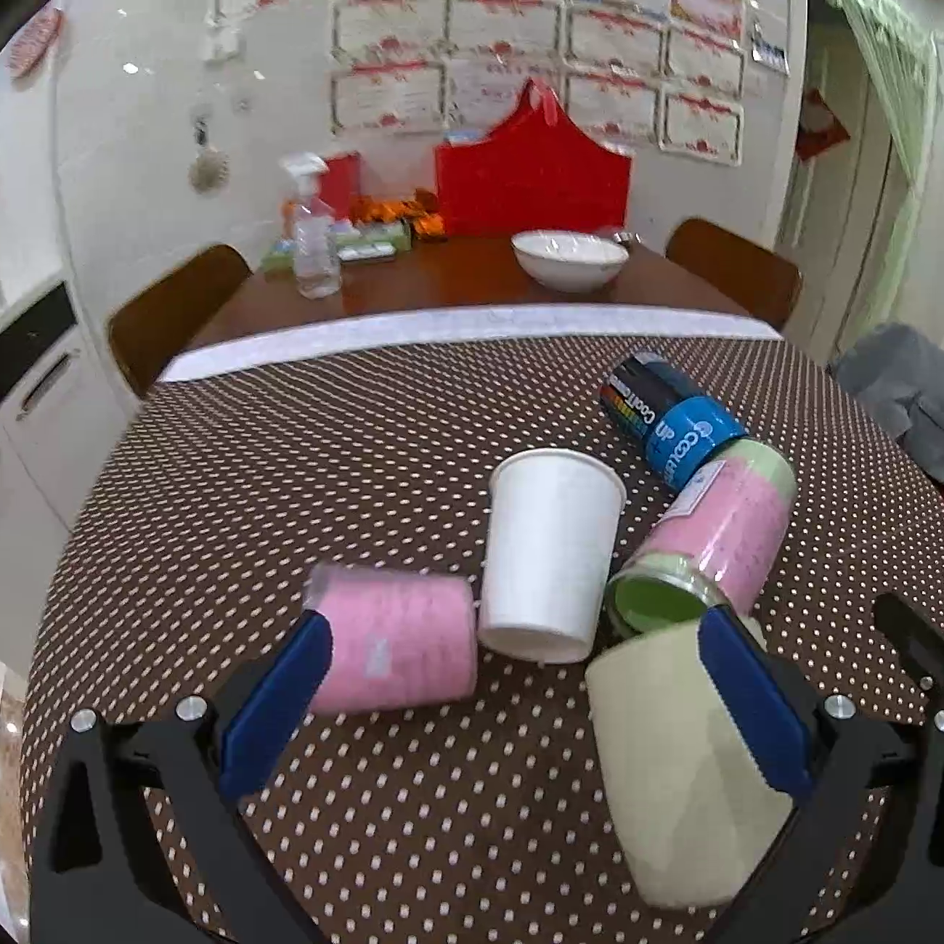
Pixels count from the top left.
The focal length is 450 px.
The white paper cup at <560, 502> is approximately 5.9 centimetres in width.
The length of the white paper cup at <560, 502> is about 10.4 centimetres.
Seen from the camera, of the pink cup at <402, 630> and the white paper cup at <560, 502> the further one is the white paper cup.
